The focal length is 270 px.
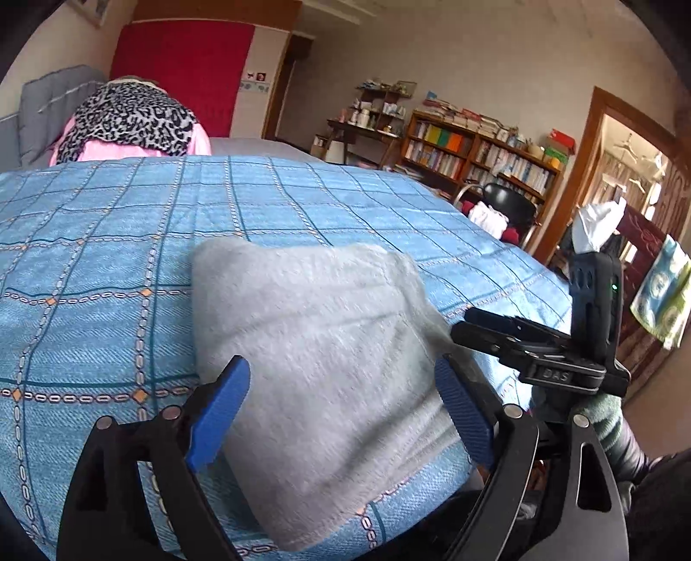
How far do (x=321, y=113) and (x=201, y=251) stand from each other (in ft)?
15.086

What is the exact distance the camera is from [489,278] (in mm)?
456

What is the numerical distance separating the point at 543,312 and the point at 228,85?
12.568ft

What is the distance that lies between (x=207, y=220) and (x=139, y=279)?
188mm

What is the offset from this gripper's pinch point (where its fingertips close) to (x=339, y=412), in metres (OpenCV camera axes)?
(-0.002, 0.041, 0.013)

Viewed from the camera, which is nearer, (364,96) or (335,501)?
(335,501)

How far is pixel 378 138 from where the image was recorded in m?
2.661

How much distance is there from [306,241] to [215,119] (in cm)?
346.0

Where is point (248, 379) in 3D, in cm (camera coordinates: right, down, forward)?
(-4.1, 4.2, 10.6)

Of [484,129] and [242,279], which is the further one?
[484,129]

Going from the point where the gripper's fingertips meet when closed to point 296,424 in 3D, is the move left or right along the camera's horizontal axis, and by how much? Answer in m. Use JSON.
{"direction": "left", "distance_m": 0.025}

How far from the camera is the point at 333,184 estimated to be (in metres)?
0.743

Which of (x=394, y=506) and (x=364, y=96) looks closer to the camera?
(x=394, y=506)

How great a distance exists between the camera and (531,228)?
4.226 feet

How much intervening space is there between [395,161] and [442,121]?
749 millimetres

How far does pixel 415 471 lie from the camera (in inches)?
6.77

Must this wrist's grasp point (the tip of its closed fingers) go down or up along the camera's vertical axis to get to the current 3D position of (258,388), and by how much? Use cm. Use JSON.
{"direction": "down", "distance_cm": 2.4}

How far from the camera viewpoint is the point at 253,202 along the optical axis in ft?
1.661

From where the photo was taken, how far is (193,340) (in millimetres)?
195

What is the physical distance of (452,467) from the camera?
19.8 centimetres

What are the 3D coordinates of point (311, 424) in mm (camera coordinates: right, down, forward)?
(-17, 78, 133)

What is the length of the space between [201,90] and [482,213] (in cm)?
343.2

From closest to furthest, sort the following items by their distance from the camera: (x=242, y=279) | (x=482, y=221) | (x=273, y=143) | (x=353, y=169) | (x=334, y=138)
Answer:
(x=242, y=279) < (x=353, y=169) < (x=482, y=221) < (x=273, y=143) < (x=334, y=138)

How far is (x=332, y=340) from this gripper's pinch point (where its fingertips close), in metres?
0.045

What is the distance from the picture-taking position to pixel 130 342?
16.5 cm

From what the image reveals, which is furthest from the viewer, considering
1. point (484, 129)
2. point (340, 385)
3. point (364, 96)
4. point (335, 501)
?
point (364, 96)

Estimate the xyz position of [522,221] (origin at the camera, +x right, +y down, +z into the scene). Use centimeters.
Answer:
(124.8, -43.6, 149.6)
